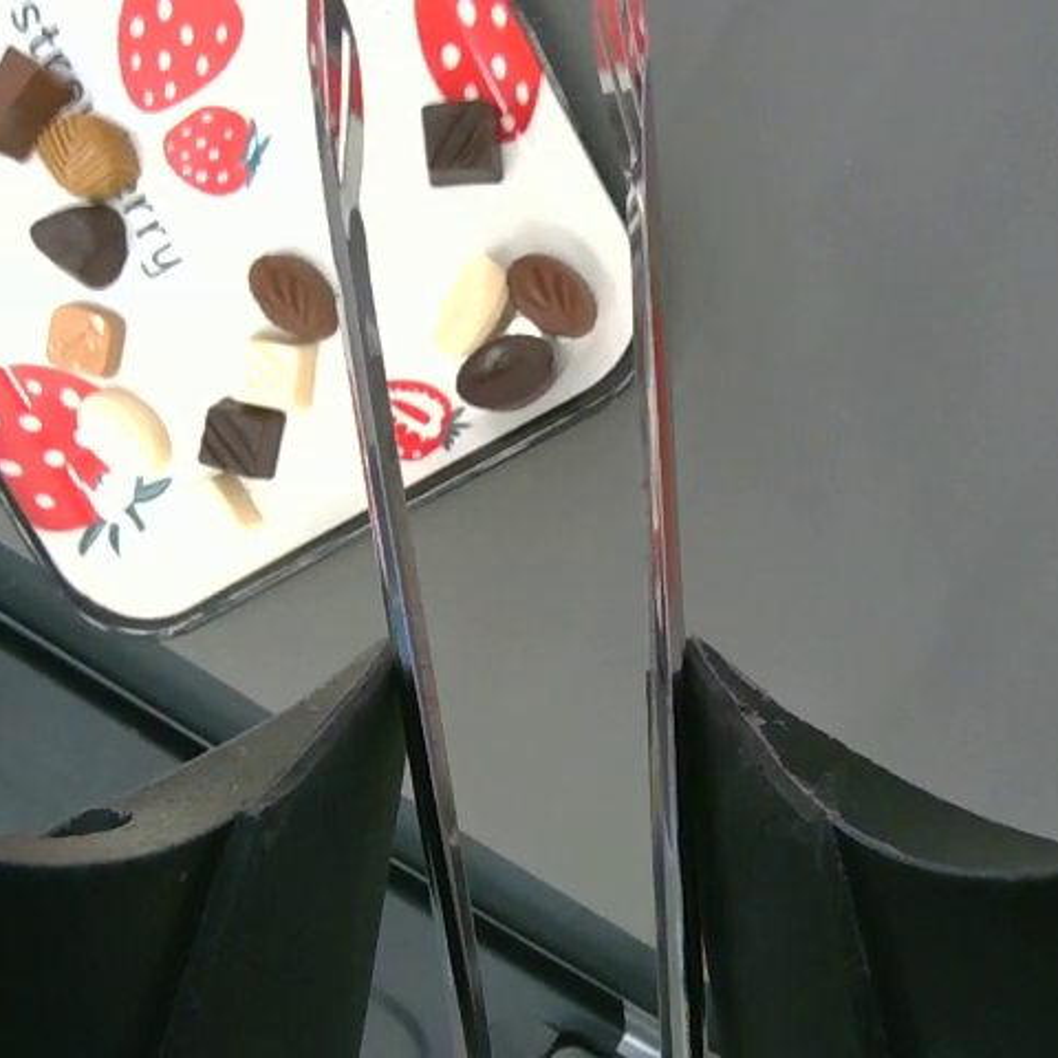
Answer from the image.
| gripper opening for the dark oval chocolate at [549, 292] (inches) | 0.9 |
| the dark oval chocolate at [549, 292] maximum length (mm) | 36 |
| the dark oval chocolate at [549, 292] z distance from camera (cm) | 30.2 |
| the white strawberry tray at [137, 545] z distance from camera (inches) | 13.6 |
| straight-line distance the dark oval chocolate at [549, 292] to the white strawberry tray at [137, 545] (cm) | 19.4 |
